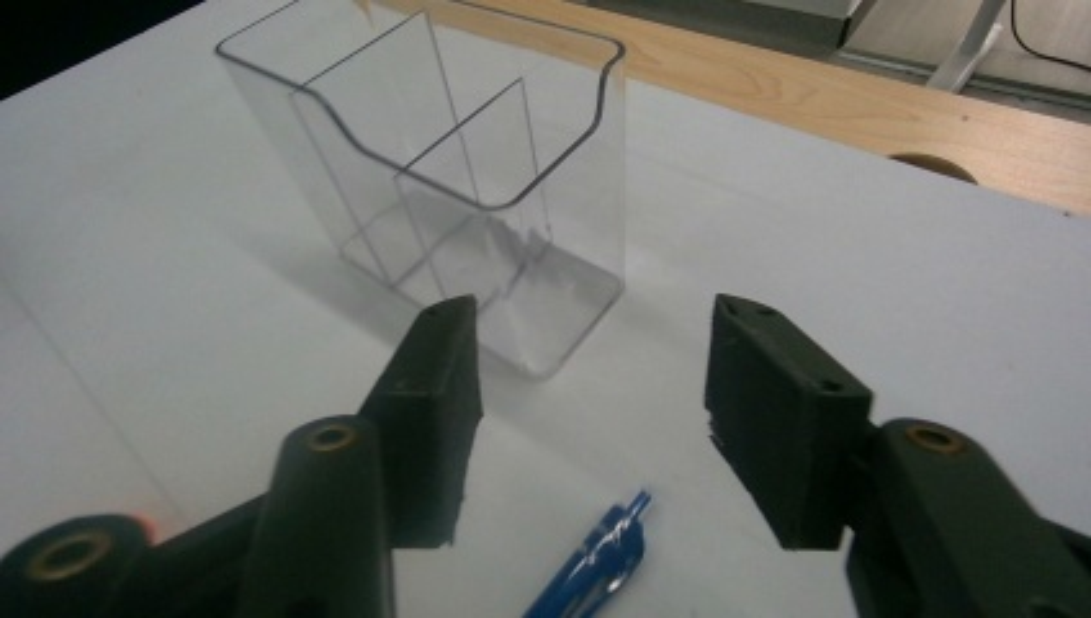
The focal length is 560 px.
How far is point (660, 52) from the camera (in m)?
0.378
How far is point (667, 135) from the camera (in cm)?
28.9
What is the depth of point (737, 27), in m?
1.565
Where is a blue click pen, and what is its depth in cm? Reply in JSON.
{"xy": [593, 575], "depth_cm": 15.7}
